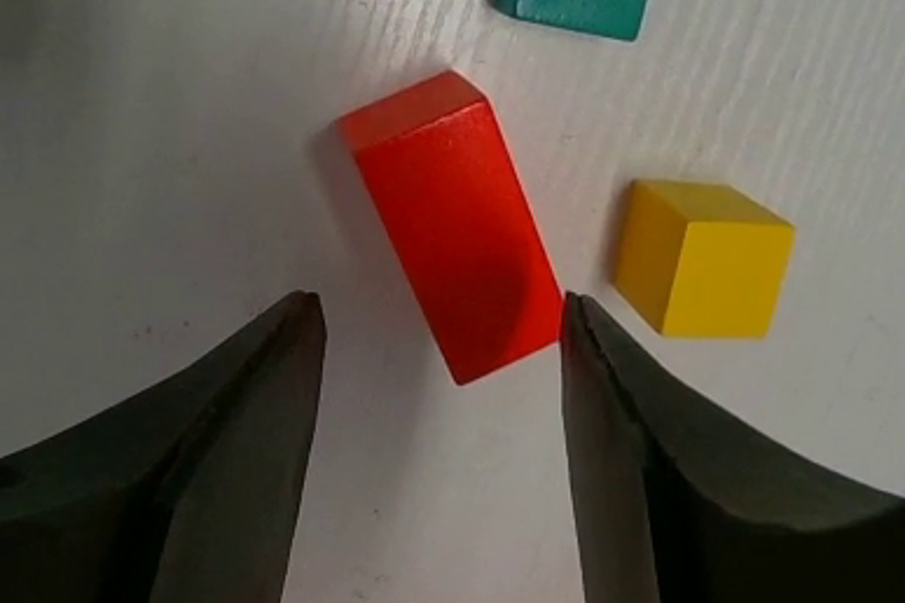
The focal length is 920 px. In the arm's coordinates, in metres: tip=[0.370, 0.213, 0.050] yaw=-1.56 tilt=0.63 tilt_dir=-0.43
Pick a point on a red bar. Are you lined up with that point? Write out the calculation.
Red bar: pixel (426, 143)
Where the gripper would land if lowered vertically: (419, 285)
Gap right in the picture ≈ 0.001 m
Gap up in the picture ≈ 0.026 m
Picture right, in the arm's axes = (cos(yaw), sin(yaw)) = (cos(-1.56), sin(-1.56)) = (0.011, -1.000)
Picture up, in the arm's axes = (-sin(yaw), cos(yaw)) = (1.000, 0.011)
Move = gap right × picture right + gap up × picture up = 0.001 × (0.011, -1.000) + 0.026 × (1.000, 0.011) = (0.026, -0.001) m
Target = tip + move = (0.370, 0.213) + (0.026, -0.001) = (0.396, 0.212) m
Distance to move = √(0.026² + (-0.001)²) = 0.026 m
Lined up (within 0.02 m)? 0.026 ≥ 0.02, so no
